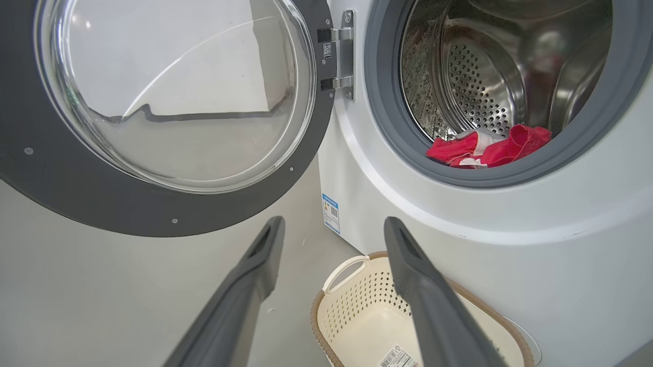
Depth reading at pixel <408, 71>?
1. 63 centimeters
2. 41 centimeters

1

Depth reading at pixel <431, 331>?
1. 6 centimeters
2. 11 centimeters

1

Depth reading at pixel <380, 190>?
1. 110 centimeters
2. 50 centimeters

2

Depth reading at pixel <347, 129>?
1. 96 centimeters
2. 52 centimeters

2

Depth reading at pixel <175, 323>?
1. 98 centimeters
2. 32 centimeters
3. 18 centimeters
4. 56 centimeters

4

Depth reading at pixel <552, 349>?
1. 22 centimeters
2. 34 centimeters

2

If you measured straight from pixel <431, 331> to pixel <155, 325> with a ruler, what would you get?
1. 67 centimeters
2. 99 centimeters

1

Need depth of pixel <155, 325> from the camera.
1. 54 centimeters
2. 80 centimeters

1

